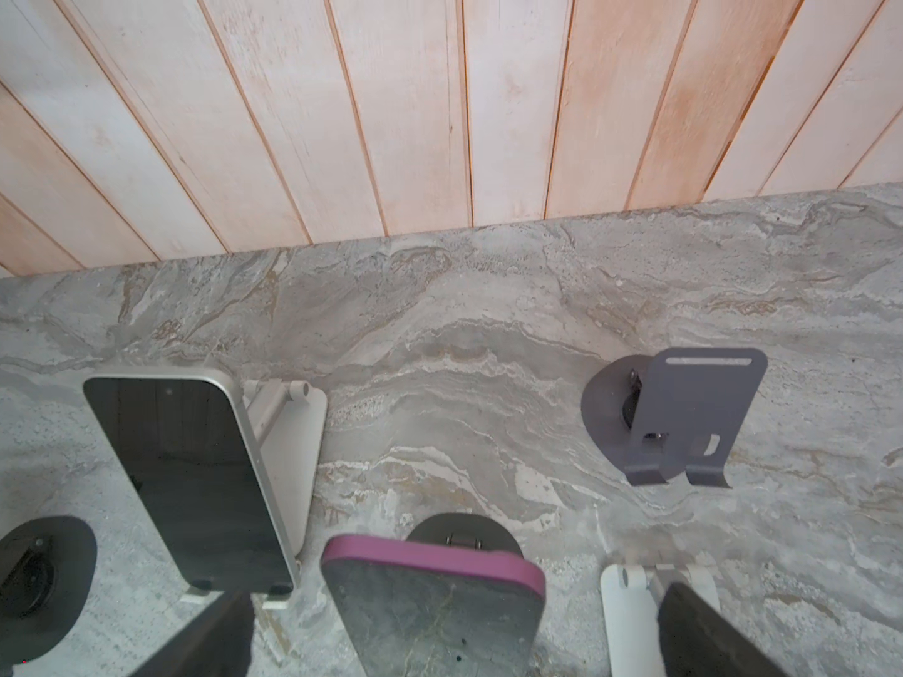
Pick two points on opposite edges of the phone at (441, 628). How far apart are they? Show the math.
True size: about 7.1 cm
Edges: (336, 606), (531, 647)
Apparent size = sqrt((531 - 336)^2 + (647 - 606)^2) = 199 px
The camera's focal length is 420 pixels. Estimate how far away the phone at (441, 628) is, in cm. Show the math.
Depth = focal length * true size / apparent size = 420 * 7.1 / 199 = 15.0 cm
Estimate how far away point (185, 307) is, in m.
0.363
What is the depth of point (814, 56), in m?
0.276
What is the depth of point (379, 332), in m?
0.340
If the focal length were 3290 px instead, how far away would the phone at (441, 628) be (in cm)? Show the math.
Depth = focal length * true size / apparent size = 3290 * 7.1 / 199 = 117.4 cm
